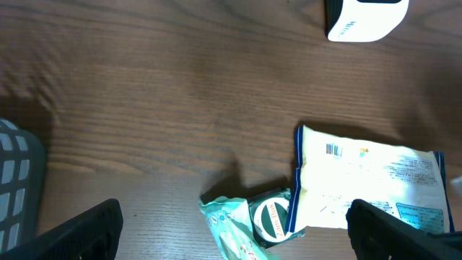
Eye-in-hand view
**Question:** From fingertips to the barcode located at (x=333, y=150), what's the distance (cm)? A rough figure will do. Number only.
**Answer:** 22

